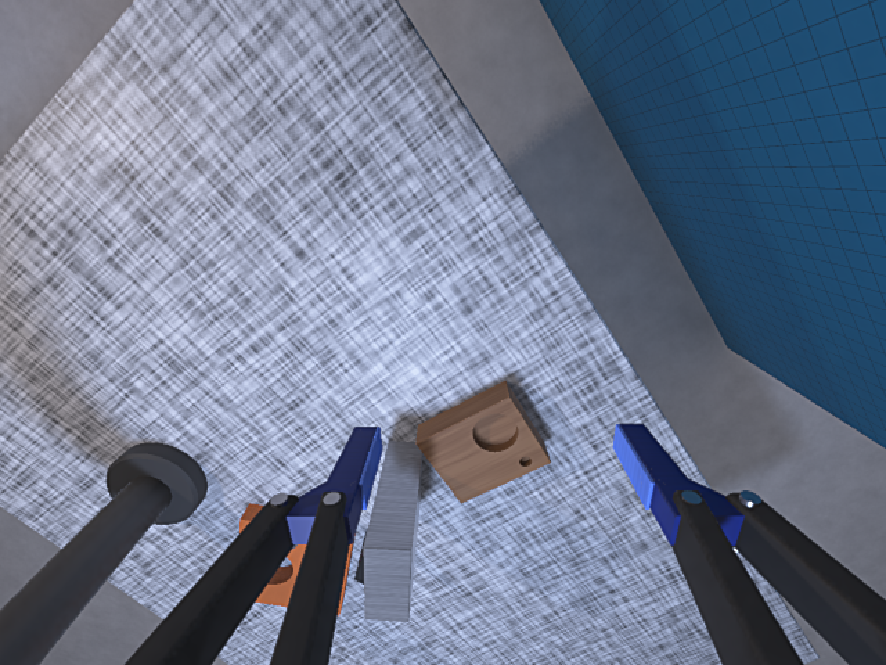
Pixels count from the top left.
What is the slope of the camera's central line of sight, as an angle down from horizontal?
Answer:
68 deg
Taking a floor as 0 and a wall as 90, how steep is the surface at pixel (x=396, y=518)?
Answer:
90 deg
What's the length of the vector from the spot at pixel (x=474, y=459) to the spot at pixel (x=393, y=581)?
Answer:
11.6 cm
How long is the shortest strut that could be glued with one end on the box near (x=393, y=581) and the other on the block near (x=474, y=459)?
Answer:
0.6 cm
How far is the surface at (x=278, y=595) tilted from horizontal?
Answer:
0 deg
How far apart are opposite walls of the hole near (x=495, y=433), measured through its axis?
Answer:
4.0 cm
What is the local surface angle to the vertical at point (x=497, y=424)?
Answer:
90 deg
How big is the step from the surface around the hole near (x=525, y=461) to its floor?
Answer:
0.8 cm
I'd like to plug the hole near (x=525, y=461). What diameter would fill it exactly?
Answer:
1.2 cm
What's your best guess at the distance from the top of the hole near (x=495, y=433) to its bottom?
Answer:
1.0 cm
